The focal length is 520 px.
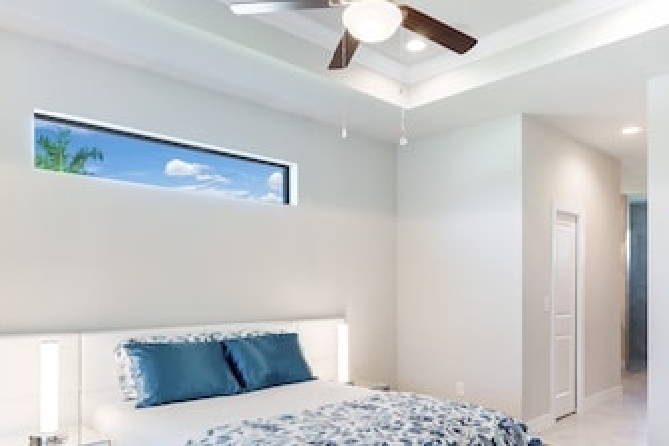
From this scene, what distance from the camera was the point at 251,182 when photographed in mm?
4483

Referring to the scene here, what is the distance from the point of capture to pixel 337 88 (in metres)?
4.16

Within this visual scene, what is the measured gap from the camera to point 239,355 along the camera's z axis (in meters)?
3.46

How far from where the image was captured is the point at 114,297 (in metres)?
3.51

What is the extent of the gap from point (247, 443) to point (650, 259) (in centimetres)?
315

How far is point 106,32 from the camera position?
3.31m

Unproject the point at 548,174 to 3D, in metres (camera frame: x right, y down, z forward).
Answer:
(2.02, -0.42, 4.89)

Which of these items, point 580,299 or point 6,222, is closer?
point 6,222

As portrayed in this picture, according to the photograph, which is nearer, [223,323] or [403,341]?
[223,323]

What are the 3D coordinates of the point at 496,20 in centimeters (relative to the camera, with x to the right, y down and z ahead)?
(113, -135, 375)

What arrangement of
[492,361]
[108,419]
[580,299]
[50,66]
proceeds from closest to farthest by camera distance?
1. [108,419]
2. [50,66]
3. [492,361]
4. [580,299]

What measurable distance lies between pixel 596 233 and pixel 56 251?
5.20 m

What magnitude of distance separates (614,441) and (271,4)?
4.19m

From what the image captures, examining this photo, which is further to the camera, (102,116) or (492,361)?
(492,361)

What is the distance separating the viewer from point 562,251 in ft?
16.9

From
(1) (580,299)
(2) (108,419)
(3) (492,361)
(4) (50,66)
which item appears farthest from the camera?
(1) (580,299)

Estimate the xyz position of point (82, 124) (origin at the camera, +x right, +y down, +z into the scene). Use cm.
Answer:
(-166, -61, 360)

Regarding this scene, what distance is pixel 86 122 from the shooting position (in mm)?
3587

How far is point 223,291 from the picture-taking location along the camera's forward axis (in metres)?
4.08

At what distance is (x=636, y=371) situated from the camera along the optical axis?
7.54 metres

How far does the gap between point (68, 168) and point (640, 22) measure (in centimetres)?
366

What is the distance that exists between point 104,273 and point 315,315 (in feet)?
6.19

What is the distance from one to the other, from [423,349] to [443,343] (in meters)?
0.26
